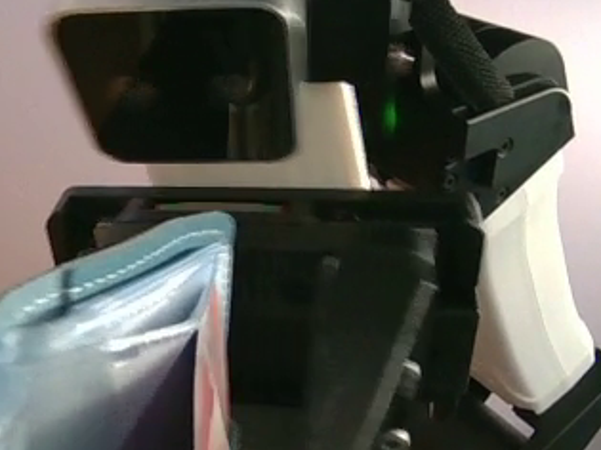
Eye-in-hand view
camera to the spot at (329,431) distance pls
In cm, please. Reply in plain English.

Its depth is about 13.3 centimetres.

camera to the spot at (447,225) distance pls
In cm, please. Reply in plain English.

Its depth is about 17.6 centimetres.

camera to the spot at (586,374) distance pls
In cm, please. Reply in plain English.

Its depth is about 43.2 centimetres.

